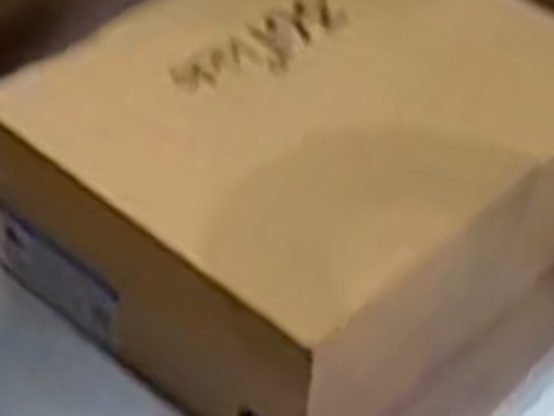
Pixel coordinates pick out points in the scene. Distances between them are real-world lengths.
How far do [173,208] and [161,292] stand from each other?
0.151ft

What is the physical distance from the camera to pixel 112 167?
77.7 cm

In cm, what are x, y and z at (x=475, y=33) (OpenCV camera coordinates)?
(11.7, -10.4, 86.6)

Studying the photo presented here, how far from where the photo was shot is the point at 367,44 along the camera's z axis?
2.822 feet

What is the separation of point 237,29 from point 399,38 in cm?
9.6

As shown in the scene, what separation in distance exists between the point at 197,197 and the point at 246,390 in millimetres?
105

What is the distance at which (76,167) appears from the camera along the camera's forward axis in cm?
77.5

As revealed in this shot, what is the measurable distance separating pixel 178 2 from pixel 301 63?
0.088 m

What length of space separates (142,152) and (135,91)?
4.7cm

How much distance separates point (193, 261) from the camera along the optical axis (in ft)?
2.429

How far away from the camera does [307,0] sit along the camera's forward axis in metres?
0.883

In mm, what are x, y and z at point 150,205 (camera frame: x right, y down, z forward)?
(-67, -1, 764)

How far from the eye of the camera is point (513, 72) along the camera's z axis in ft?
2.754

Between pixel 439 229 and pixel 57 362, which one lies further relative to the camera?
pixel 57 362

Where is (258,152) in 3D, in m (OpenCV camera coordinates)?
(-0.010, -0.030, 0.795)

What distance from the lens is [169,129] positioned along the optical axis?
800mm

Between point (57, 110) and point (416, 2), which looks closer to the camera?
point (57, 110)

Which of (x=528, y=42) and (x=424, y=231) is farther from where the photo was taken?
(x=528, y=42)

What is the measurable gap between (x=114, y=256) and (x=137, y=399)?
0.318ft

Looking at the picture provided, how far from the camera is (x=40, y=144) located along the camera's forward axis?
30.89 inches

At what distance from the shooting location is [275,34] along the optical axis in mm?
861
